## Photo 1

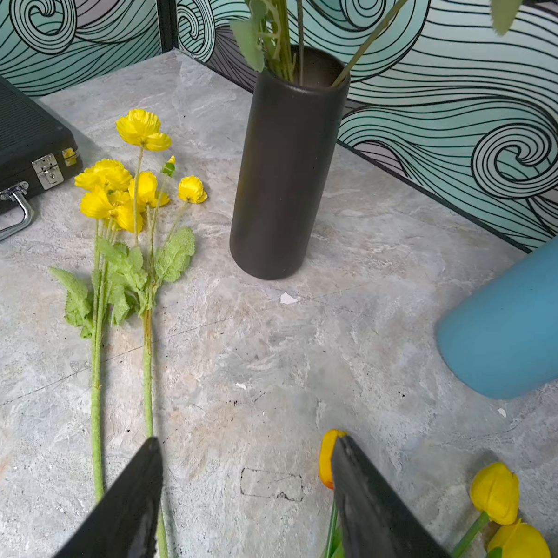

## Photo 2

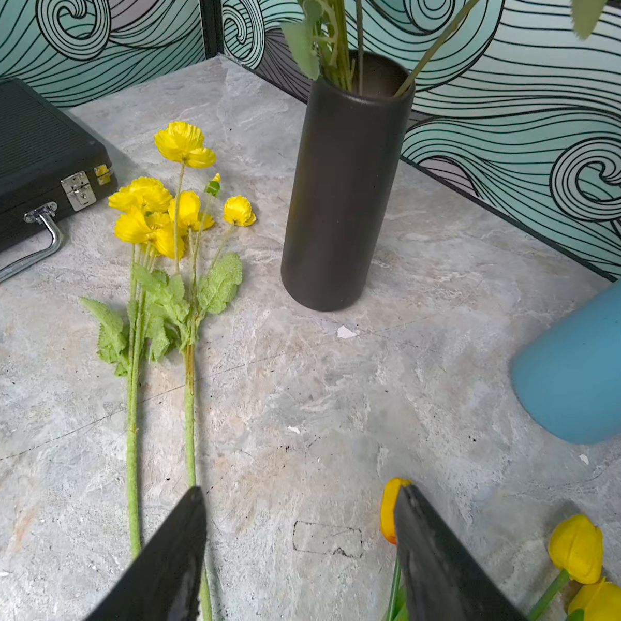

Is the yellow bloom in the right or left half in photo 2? left
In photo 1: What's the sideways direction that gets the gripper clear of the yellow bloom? right
